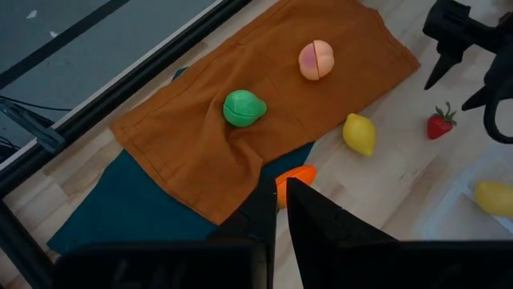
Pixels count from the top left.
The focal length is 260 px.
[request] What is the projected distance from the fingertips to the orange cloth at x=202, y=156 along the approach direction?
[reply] 21.8 centimetres
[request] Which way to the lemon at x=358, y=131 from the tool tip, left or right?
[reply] Right
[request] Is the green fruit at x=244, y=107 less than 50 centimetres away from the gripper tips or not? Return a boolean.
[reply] True
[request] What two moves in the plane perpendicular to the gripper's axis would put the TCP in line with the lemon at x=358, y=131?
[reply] Right 12.6 centimetres, then down 4.5 centimetres
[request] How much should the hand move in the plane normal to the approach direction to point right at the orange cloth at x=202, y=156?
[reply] Left 8.4 centimetres, then down 7.3 centimetres
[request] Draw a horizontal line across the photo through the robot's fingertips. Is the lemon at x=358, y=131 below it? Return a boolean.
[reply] False
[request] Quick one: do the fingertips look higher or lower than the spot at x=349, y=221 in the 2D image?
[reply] Higher
